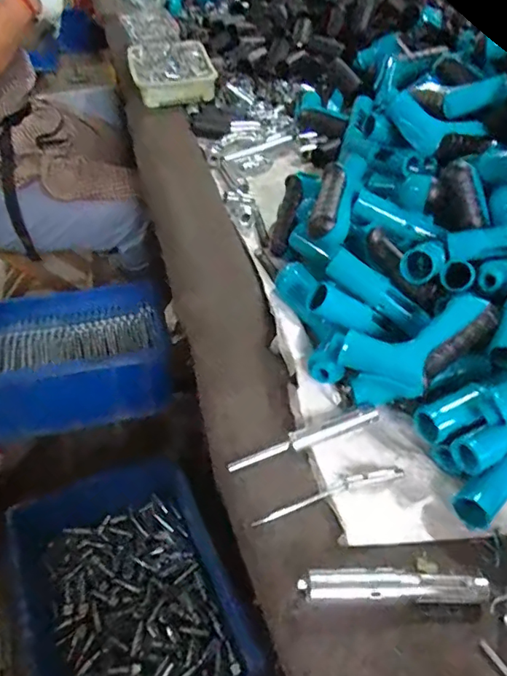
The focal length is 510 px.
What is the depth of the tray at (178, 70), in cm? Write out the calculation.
Endpoints: (130, 74), (217, 74)
True size ≈ 16.0 cm
Size in pixels = 217 − 130 = 87 px
Depth = focal length × true size ÷ size in pixels = 510 × 16.0 ÷ 87 = 93.8 cm
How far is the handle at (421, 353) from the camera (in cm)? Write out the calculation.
Endpoints: (340, 364), (497, 311)
True size ≈ 14.4 cm
Size in pixels = √((497 − 340)² + (364 − 311)²) = 166 px
Depth = focal length × true size ÷ size in pixels = 510 × 14.4 ÷ 166 = 44.2 cm
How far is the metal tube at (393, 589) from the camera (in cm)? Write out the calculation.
Endpoints: (296, 585), (489, 587)
True size ≈ 13.4 cm
Size in pixels = √((489 − 296)² + (587 − 585)²) = 193 px
Depth = focal length × true size ÷ size in pixels = 510 × 13.4 ÷ 193 = 35.4 cm
